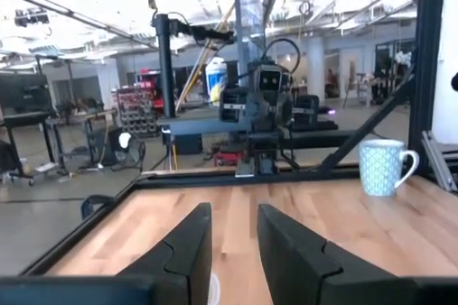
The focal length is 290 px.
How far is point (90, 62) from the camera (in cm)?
358.1
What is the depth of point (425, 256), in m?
0.331
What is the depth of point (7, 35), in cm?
345.8
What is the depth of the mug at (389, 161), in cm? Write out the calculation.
True size ≈ 9.7 cm
Opposite edges: (389, 140), (389, 196)
Apparent size = 196 − 140 = 56 px
Depth = focal length × true size / apparent size = 290 × 9.7 / 56 = 50.2 cm
